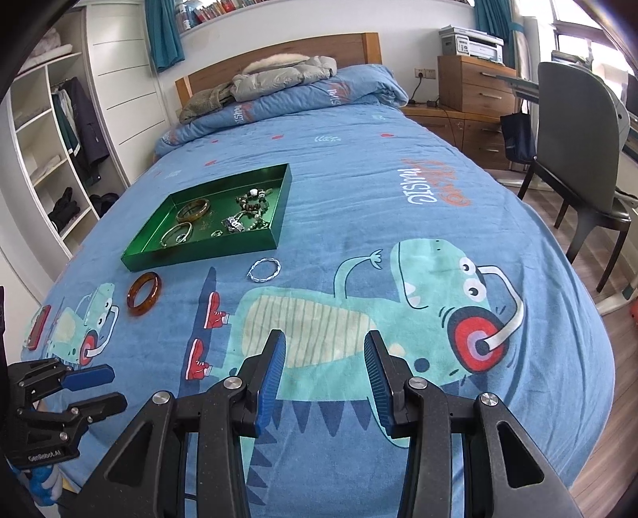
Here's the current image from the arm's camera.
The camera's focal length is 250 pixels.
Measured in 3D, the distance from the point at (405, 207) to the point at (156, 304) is 0.388 m.
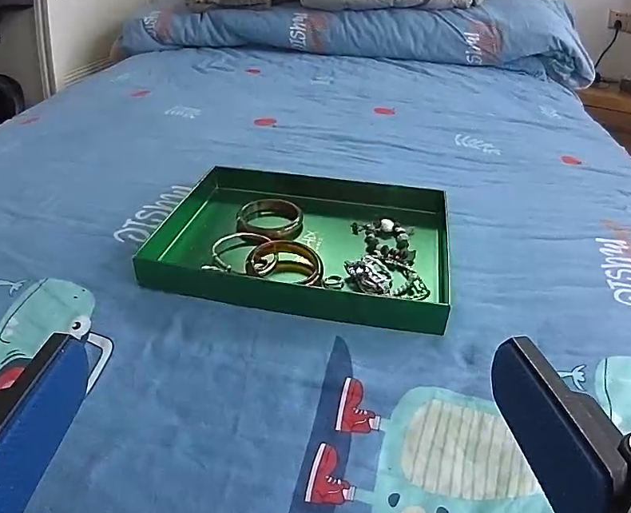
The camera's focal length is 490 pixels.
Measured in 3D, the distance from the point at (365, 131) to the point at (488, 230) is 0.351 m.
